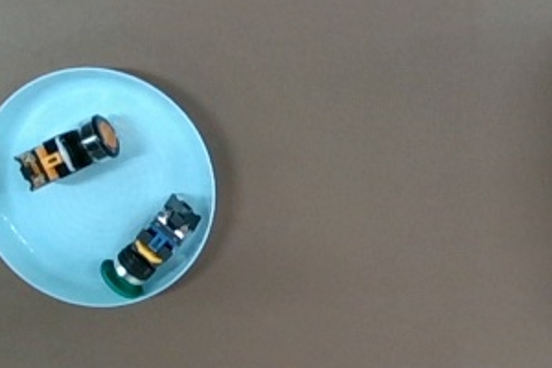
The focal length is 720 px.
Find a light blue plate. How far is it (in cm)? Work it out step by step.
Location: (54, 232)
Endpoints: (94, 69), (94, 306)
Size in the image = 306 − 69 = 237 px
Physical size ≈ 18.3 cm
Distance from the camera = focal length × physical size ÷ size in the image = 720 × 18.3 ÷ 237 = 55.6 cm
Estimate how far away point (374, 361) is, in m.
0.567
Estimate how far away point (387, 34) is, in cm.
52.6
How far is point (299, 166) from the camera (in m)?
0.545
